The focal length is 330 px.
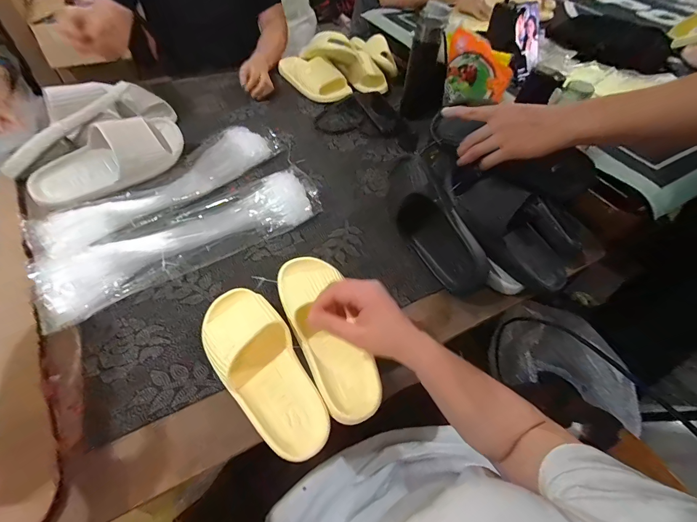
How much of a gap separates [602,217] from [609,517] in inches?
22.70

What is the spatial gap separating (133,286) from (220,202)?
0.201 m

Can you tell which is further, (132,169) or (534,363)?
(534,363)

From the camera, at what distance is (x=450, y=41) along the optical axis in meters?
0.727

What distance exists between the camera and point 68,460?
363 millimetres

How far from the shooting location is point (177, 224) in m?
0.564

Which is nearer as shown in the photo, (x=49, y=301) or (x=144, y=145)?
(x=49, y=301)

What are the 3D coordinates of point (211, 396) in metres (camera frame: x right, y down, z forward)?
(-0.176, 0.176, 0.426)

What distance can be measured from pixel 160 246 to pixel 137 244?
0.033m

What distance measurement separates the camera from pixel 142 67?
1.287 metres

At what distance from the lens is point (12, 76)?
853 mm

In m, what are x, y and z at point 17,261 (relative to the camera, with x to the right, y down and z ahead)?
(-0.507, 0.000, 0.506)

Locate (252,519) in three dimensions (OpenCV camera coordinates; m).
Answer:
(-0.158, 0.424, 0.541)

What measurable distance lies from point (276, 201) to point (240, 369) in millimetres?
304

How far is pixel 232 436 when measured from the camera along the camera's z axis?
41.2 cm

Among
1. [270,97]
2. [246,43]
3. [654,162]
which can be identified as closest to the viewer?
[654,162]

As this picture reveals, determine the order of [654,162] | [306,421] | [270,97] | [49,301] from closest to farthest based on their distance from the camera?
[306,421] → [49,301] → [654,162] → [270,97]

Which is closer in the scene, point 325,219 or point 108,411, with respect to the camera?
point 108,411

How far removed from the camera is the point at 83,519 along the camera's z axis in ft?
1.114

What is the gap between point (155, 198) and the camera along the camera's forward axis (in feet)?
2.081

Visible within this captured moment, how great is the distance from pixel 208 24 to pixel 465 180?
0.939m

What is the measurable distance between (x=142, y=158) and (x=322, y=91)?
0.486 metres

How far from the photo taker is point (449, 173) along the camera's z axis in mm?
556
